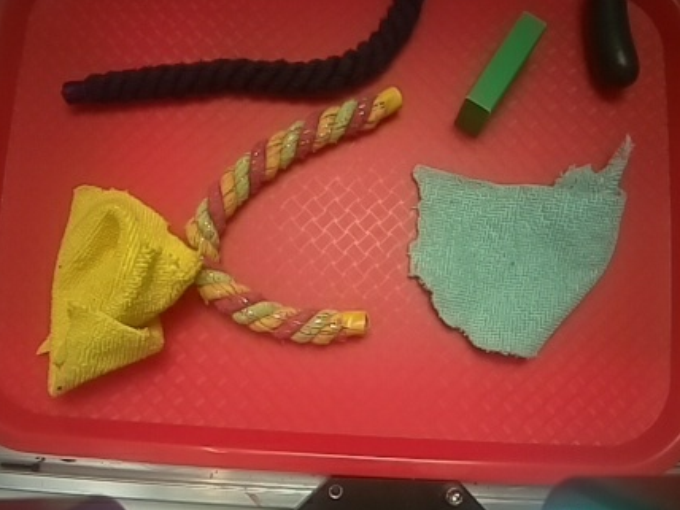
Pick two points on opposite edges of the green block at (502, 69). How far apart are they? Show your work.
Actual size: about 7.5 cm
Opposite edges: (462, 130), (537, 18)
Apparent size = sqrt((537 - 462)^2 + (130 - 18)^2) = 135 px
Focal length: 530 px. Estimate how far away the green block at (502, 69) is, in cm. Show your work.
Depth = focal length * actual size / apparent size = 530 * 7.5 / 135 = 29.4 cm
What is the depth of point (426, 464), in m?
0.268
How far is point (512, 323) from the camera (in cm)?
28.0
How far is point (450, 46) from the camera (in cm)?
29.5
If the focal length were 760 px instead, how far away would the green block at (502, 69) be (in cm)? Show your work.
Depth = focal length * actual size / apparent size = 760 * 7.5 / 135 = 42.2 cm
